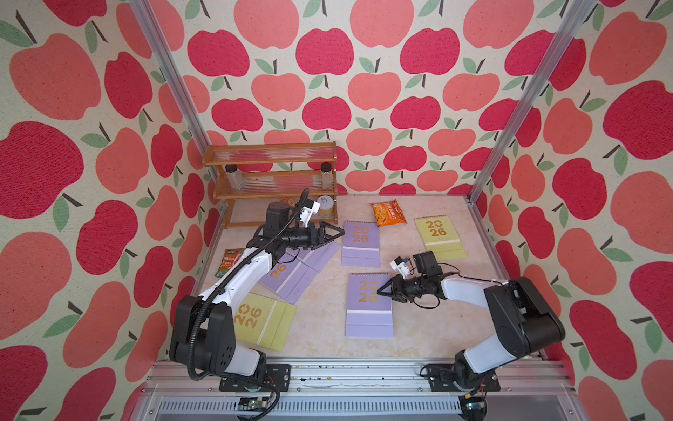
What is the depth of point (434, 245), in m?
1.06
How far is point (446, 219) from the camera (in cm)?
112.9
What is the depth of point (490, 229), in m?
1.15
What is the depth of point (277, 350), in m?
0.80
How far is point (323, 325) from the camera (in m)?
0.86
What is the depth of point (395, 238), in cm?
108.8
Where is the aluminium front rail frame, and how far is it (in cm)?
(389, 388), 74.4 cm
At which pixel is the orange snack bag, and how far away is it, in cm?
(387, 213), 110.7 cm
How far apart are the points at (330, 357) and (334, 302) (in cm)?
17.2
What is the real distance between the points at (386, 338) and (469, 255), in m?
0.48
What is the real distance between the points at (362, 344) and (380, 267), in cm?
29.1
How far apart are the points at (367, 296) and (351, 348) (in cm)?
17.0
